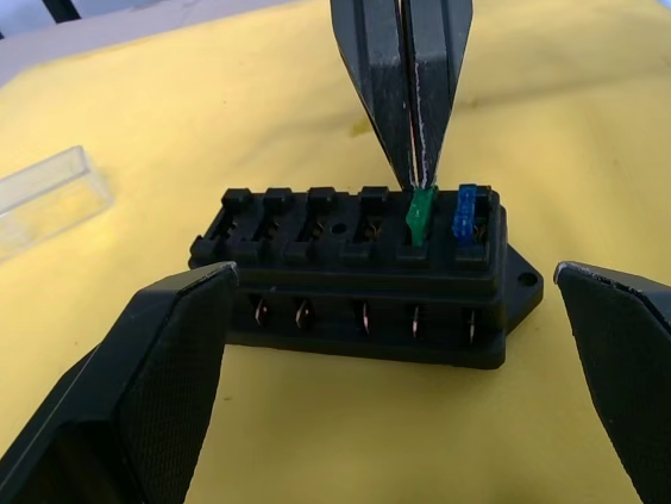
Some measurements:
Question: Compute the depth of the point at (113, 231) in camera coordinates. A rough figure will do.
Answer: 21 centimetres

Question: Compute the depth of the green fuse at (418, 213) in camera coordinates. A rough figure will do.
Answer: 13 centimetres

Question: Compute the depth of the box at (365, 272) in camera coordinates. A rough figure will do.
Answer: 12 centimetres

Question: Compute the depth of the blue fuse at (465, 209) in camera coordinates. A rough figure will do.
Answer: 12 centimetres

Question: Compute the depth of the point at (414, 375) in camera coordinates. A rough figure will do.
Answer: 13 centimetres

Question: Compute the depth of the point at (328, 134) in camera coordinates. A rough figure will do.
Answer: 23 centimetres

Question: In this picture, how far from the camera is the point at (643, 292)? A rough figure will do.
Answer: 7 centimetres

Question: The point at (431, 109) or the point at (587, 37), farther from camera?
Answer: The point at (587, 37)

